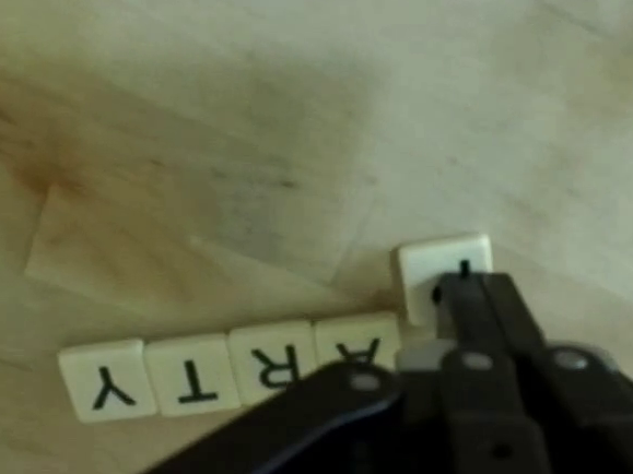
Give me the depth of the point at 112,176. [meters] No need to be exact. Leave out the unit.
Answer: 0.16
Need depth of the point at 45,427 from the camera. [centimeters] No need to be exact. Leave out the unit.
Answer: 19
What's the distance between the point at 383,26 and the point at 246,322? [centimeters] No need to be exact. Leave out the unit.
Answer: 7
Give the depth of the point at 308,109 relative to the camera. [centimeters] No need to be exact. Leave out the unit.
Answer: 15
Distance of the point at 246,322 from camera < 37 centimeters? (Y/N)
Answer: Y
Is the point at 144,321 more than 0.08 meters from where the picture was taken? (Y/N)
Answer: Y
